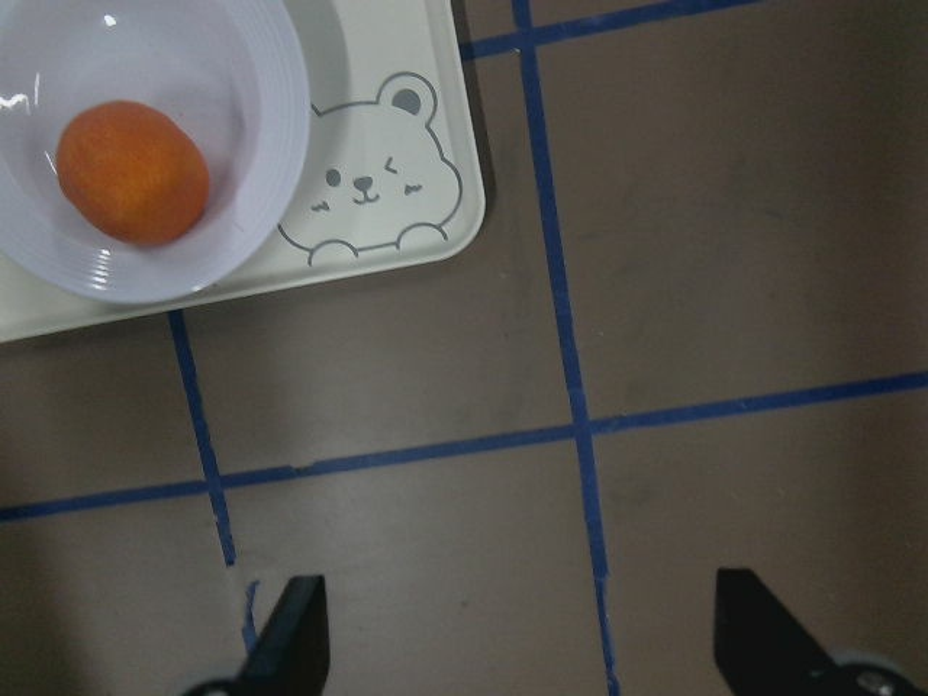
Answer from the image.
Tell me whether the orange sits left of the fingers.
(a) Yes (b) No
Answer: a
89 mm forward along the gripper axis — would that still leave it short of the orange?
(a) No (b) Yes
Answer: b
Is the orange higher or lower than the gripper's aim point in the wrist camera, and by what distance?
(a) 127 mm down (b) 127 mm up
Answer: b
